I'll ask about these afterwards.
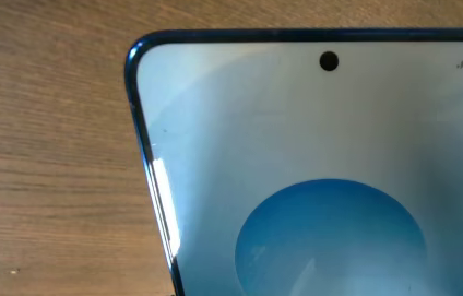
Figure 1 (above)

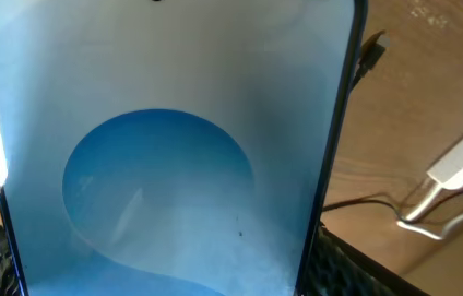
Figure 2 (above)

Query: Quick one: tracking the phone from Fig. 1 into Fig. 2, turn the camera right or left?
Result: left
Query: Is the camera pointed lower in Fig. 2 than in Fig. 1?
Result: yes
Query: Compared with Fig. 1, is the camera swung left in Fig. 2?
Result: no
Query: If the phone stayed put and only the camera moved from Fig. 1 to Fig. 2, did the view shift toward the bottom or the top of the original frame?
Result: the bottom
